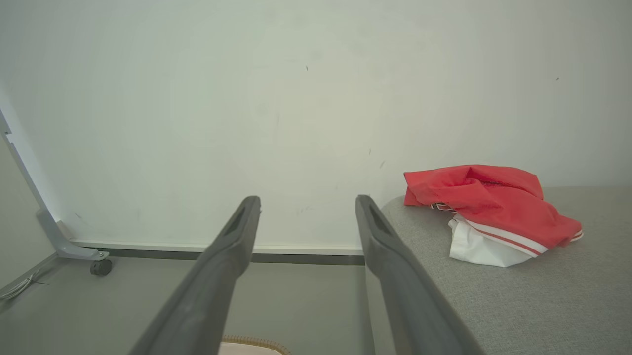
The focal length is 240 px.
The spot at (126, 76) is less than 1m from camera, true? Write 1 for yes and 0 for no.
1
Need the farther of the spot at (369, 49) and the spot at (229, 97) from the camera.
spot at (229, 97)
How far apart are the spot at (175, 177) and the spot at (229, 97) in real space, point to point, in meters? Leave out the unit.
0.299
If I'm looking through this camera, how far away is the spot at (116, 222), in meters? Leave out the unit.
0.803
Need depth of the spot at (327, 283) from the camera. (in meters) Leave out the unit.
0.714
